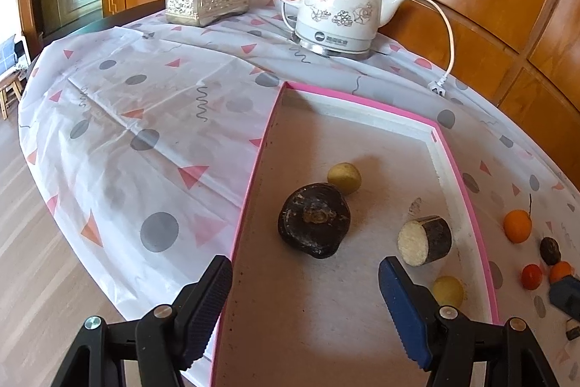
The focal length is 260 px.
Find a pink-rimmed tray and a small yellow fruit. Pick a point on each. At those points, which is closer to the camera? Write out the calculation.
Pink-rimmed tray: pixel (251, 191), depth ≈ 16.5 cm
Small yellow fruit: pixel (343, 178), depth ≈ 19.9 cm
Depths: 16.5 < 19.9
Closer to the camera: pink-rimmed tray
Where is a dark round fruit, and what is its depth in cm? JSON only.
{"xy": [314, 220], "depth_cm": 16.3}
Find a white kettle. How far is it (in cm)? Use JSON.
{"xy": [341, 17], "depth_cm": 34.6}
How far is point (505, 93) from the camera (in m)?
0.394
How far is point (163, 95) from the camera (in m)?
0.257
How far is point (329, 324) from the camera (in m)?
0.146
